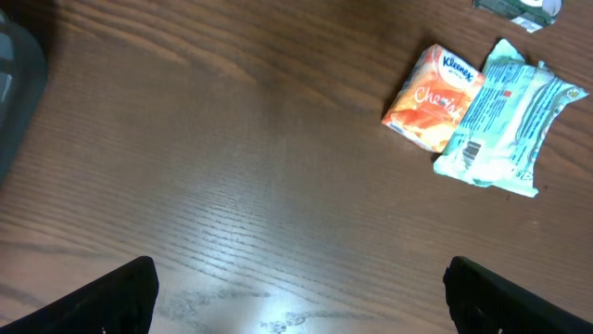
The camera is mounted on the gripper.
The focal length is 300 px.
Q1. Please report the up or down distance, in the wrist camera image, between the gripper's pointing line and the orange Kleenex pack.
A1. I'd say 1.0 inches up.

Q2. What side-to-side motion aligns the claw with the green packet at 491,151?
A2. 6.3 inches to the right or so.

Q3. how far in front of the tool tip is the orange Kleenex pack, along the approach
A3. 6.8 inches.

Q4. What's the horizontal offset of the orange Kleenex pack from the tool tip in this view?
A4. It's 4.6 inches to the right.

Q5. How far in the gripper's pointing direction does the green packet at 491,151 lie beyond the fingertips?
A5. The green packet at 491,151: 6.2 inches.

